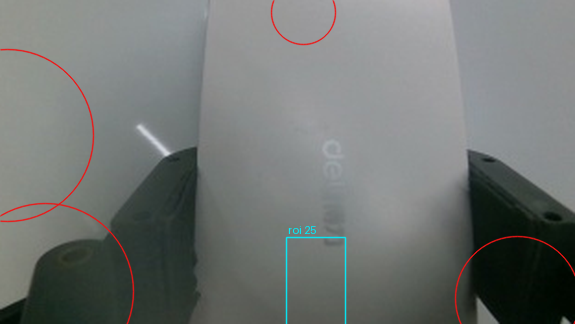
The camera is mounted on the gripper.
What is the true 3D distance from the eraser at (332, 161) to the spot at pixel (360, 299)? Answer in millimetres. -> 29mm
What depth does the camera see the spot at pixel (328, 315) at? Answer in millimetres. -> 83mm
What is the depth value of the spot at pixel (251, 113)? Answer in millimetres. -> 89mm
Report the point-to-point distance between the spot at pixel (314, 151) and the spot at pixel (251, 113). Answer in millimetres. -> 16mm
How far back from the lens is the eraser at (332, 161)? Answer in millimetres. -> 86mm
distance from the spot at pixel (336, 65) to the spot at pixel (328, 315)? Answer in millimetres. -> 55mm
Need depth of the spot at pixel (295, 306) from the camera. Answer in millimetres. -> 83mm
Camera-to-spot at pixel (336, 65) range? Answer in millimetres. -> 91mm
